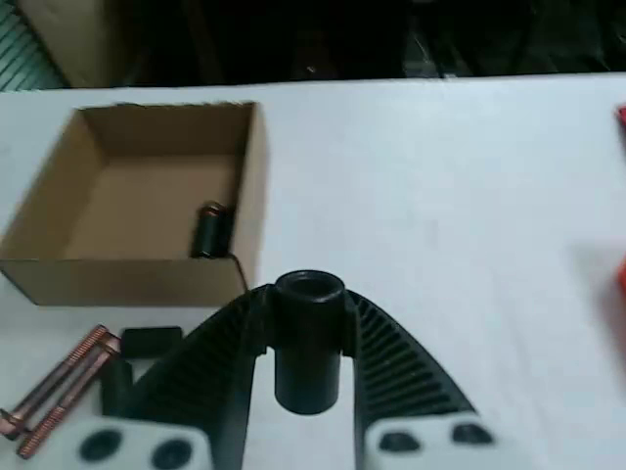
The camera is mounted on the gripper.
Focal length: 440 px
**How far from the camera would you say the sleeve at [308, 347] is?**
12.5 centimeters

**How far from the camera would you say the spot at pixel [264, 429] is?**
23.4 centimeters

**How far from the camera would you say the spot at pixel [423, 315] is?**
26.7 centimeters

